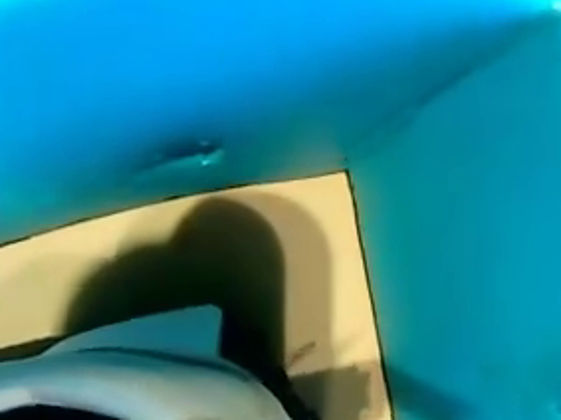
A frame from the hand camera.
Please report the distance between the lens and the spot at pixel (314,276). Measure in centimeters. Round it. Approximately 18 cm
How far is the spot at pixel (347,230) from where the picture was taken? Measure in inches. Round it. Approximately 7 in
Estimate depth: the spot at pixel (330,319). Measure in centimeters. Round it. Approximately 18 cm
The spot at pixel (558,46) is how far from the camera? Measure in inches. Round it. Approximately 3 in
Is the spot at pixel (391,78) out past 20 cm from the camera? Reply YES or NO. NO
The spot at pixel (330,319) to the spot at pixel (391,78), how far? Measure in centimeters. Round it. Approximately 11 cm
